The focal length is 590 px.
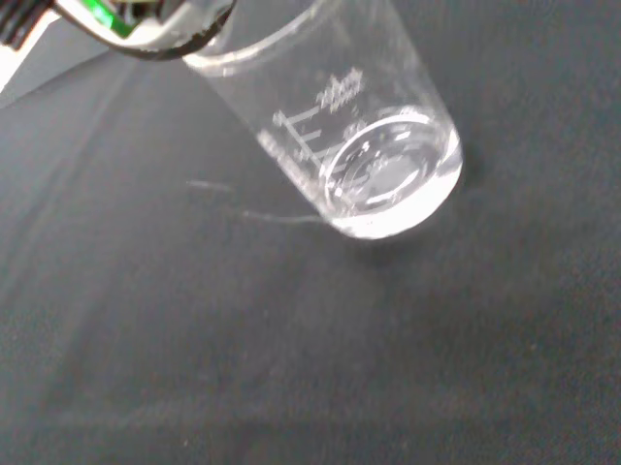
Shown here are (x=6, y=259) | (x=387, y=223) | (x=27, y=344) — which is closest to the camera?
(x=387, y=223)

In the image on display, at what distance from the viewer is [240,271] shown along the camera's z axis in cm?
27.1

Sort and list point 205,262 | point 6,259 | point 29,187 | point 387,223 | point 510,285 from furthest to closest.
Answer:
point 29,187, point 6,259, point 205,262, point 387,223, point 510,285

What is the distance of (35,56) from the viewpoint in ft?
2.219

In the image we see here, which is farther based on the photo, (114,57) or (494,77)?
(114,57)

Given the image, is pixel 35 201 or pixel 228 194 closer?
pixel 228 194

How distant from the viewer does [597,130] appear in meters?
0.214

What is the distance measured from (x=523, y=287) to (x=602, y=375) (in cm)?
3.7

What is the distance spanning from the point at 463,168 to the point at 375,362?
8.7 cm

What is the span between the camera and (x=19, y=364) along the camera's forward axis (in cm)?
32.0

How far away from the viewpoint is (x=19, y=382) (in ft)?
1.020

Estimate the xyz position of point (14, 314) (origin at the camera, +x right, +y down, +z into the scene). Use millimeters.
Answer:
(-178, 48, 357)

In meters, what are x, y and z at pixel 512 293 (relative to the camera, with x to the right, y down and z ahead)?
(0.065, 0.019, 0.193)

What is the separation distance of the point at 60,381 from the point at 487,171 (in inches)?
8.78

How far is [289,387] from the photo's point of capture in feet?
0.710

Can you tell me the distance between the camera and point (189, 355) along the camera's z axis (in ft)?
0.836

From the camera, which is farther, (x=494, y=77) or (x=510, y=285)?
(x=494, y=77)

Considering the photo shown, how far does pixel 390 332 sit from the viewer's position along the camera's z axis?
20.8 centimetres

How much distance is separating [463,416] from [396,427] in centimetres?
2.2

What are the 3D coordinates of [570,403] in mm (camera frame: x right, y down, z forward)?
(70, 47, 164)

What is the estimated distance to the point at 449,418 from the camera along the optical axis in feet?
0.588

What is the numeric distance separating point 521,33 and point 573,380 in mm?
166

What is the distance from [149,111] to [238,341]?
24.2 cm
